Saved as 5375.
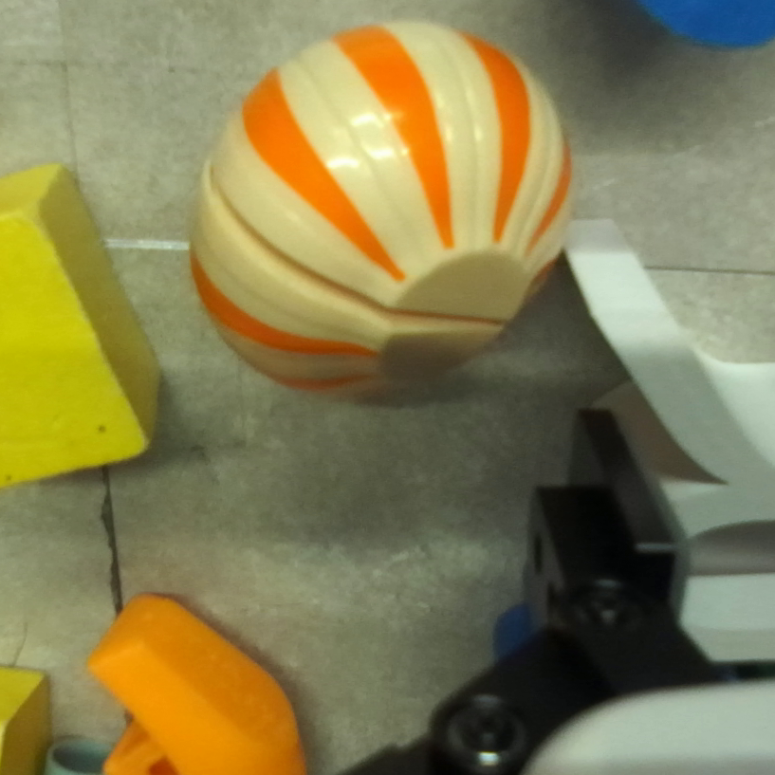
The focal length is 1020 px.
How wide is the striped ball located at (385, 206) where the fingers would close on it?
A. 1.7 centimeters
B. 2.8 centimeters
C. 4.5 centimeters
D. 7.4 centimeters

C. 4.5 centimeters

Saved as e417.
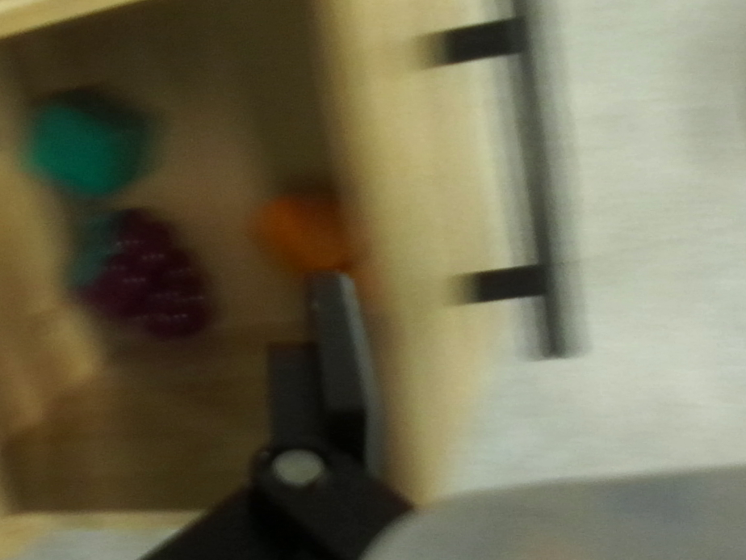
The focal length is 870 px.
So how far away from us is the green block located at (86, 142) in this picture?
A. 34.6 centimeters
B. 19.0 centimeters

A. 34.6 centimeters

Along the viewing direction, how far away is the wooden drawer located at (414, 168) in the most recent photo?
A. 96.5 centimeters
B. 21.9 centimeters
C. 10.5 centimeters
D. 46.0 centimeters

B. 21.9 centimeters

